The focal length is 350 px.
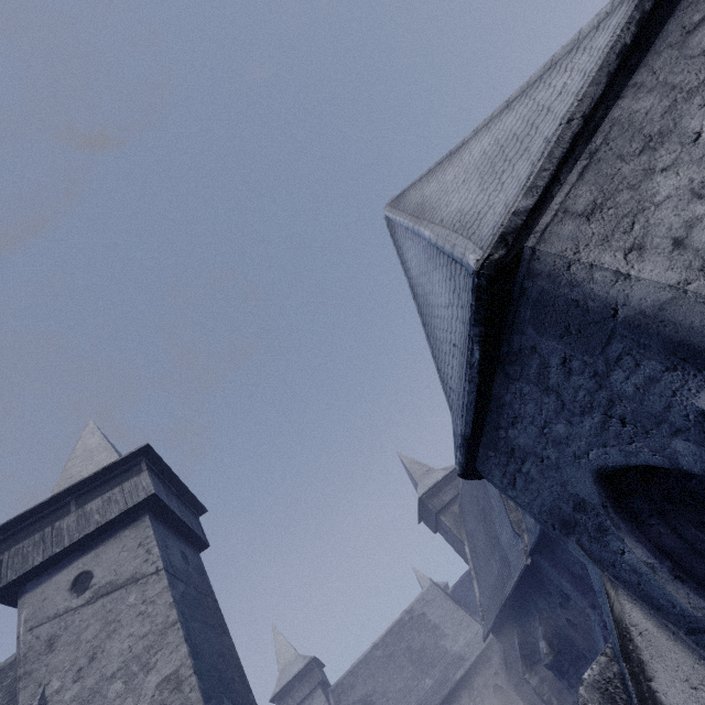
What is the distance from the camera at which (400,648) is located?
2980cm

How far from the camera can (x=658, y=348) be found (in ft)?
6.97

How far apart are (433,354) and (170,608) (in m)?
7.97

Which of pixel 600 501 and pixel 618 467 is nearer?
pixel 618 467

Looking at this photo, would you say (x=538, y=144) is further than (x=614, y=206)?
Yes

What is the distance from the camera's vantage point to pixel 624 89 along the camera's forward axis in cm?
238

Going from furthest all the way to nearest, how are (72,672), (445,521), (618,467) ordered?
(445,521)
(72,672)
(618,467)

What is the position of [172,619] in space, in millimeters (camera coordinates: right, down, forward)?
(-3848, 5707, 7531)

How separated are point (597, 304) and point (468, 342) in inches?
38.4

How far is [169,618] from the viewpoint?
755 cm

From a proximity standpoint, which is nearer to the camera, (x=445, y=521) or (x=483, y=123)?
(x=483, y=123)

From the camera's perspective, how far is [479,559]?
20.8m

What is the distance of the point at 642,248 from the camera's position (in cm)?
207

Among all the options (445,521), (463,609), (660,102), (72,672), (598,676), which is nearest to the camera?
(660,102)

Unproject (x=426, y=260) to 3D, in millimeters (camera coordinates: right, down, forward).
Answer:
(1031, -1275, 4887)

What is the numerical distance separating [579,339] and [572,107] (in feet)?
5.17

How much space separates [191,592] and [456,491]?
72.0ft

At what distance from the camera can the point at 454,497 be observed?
87.4 ft

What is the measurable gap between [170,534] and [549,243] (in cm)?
1171

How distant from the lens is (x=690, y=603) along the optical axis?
8.87ft

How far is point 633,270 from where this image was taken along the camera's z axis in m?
2.08

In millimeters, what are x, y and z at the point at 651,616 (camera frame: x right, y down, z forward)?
(2559, 2257, 3016)

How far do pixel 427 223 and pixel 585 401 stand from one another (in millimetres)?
3104
